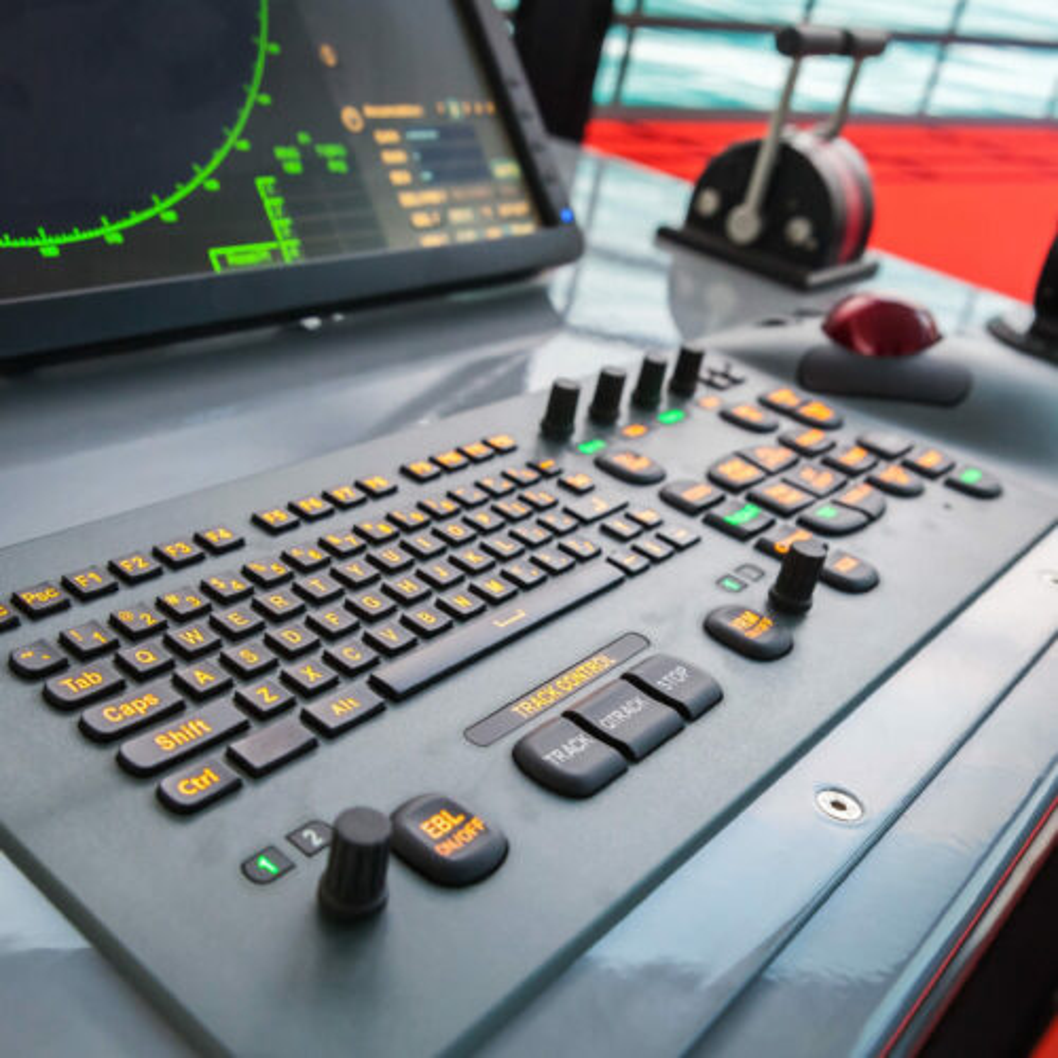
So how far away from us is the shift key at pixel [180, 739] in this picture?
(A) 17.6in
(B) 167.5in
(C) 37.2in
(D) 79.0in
A
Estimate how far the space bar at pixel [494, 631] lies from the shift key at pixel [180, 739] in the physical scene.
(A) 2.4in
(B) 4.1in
B
